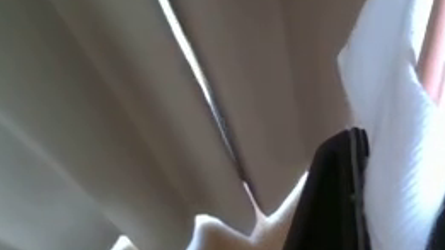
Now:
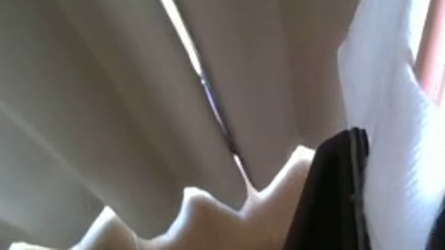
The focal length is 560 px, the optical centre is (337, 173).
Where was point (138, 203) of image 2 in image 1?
[150, 226]
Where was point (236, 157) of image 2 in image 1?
[244, 182]
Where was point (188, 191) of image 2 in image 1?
[199, 218]
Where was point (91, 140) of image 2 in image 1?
[108, 167]
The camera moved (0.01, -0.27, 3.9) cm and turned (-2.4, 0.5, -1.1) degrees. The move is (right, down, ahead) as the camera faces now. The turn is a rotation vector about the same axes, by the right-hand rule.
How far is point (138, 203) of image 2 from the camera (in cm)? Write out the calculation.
Same point in image 1: (150, 226)
Lens distortion: small
Corrected for the turn = (150, 226) rotated by (2.4, -0.5, 1.1) degrees = (144, 199)
Disparity in x = 144 − 138 = 6 px, too small to triangulate
Estimated depth ≈ 103.2 cm
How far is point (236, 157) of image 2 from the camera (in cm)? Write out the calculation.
Same point in image 1: (244, 182)
Lens distortion: small
Corrected for the turn = (244, 182) rotated by (2.4, -0.5, 1.1) degrees = (239, 157)
Disparity in x = 239 − 236 = 3 px, too small to triangulate
Estimated depth ≈ 99.4 cm
